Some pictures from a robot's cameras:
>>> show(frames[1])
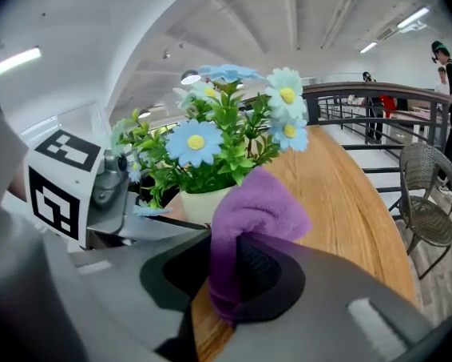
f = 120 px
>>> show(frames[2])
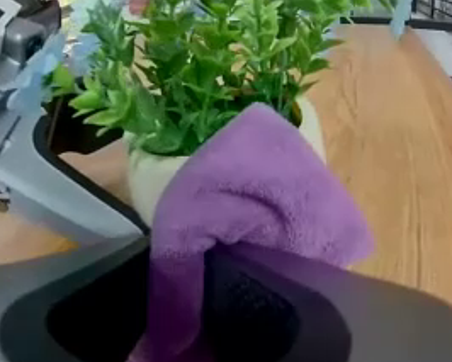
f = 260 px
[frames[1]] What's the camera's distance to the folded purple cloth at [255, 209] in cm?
~11 cm
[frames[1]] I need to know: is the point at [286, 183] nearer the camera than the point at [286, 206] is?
no
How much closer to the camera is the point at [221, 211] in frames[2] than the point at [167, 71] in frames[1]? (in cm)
292 cm
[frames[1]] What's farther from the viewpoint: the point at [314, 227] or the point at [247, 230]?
the point at [314, 227]
